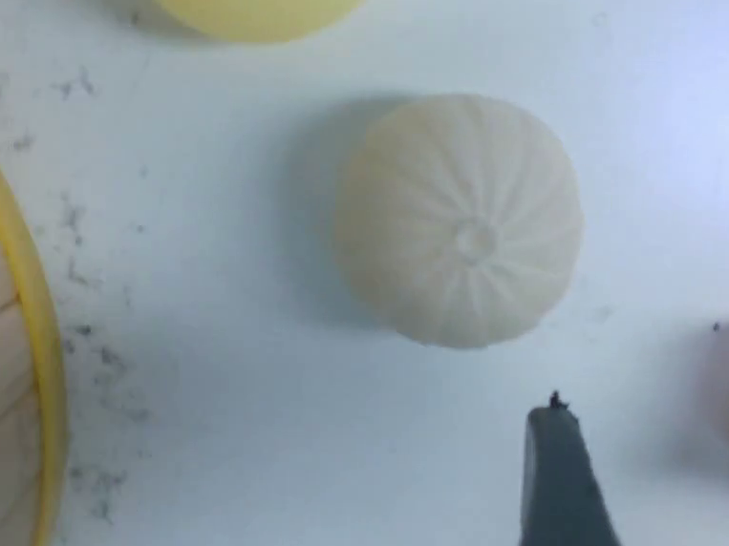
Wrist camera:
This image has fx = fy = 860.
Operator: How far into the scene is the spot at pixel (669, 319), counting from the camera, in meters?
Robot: 0.204 m
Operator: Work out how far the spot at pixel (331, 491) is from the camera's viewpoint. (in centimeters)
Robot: 20.6 cm
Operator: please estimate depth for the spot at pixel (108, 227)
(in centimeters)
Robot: 19.5 cm
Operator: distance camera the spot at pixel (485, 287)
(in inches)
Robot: 6.3 in
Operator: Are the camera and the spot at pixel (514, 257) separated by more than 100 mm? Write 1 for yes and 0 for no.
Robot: 1
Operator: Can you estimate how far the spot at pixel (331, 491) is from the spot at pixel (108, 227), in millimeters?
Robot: 80 mm
